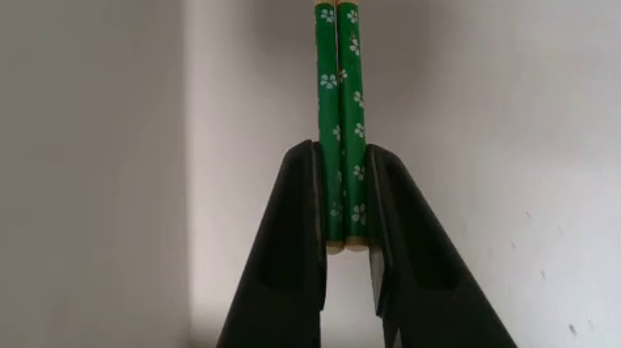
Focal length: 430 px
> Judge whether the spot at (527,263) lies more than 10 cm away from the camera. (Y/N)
Y
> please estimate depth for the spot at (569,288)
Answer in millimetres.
About 209 mm from the camera.
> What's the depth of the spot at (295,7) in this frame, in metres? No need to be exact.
Roughly 0.19 m.
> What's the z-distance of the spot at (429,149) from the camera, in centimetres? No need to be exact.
The depth is 21 cm.
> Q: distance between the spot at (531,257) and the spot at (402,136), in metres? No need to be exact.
They're about 0.09 m apart.
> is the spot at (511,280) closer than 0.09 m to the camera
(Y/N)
N
